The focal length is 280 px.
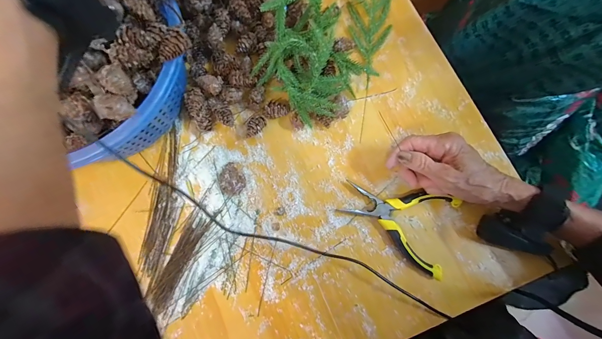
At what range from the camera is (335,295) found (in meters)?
0.347

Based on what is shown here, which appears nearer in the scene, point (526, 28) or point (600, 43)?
point (600, 43)

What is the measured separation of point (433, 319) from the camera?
0.340 metres

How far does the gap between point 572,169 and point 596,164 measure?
4.4 centimetres

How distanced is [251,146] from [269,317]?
0.724 feet

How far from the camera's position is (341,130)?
390mm

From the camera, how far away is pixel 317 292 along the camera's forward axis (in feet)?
1.140

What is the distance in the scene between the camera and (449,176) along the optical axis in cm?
30.6

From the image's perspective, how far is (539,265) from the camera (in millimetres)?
343

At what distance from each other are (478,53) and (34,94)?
0.629 m

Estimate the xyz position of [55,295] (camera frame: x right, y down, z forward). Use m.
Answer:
(-0.111, 0.057, 0.126)

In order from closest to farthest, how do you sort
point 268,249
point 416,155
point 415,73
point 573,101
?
point 416,155 → point 268,249 → point 415,73 → point 573,101

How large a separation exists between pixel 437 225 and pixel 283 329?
0.764ft

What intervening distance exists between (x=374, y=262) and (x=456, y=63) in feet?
1.508

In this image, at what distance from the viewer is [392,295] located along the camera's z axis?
13.62 inches

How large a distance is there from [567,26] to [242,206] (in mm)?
547

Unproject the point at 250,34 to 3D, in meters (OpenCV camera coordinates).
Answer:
(-0.071, -0.189, 0.391)

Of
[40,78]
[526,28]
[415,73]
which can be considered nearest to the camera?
[40,78]

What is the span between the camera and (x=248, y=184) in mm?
378

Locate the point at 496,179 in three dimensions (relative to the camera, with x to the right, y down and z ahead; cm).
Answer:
(21.3, 1.1, 30.6)

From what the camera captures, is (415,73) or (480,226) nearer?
(480,226)

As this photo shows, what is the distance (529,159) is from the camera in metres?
0.668

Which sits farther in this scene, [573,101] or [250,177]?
[573,101]
